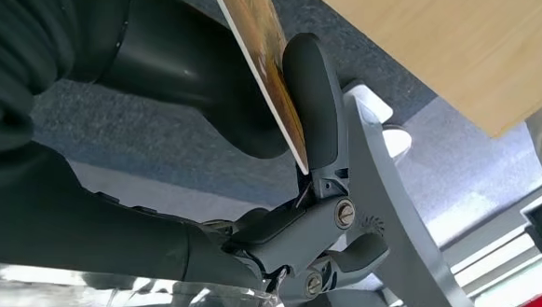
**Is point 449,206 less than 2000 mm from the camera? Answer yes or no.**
No.

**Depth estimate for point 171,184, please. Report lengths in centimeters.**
About 171.3 cm.

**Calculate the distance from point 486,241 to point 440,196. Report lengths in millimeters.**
About 941 mm.

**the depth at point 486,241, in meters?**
About 2.955 m.

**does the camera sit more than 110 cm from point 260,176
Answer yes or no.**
Yes.

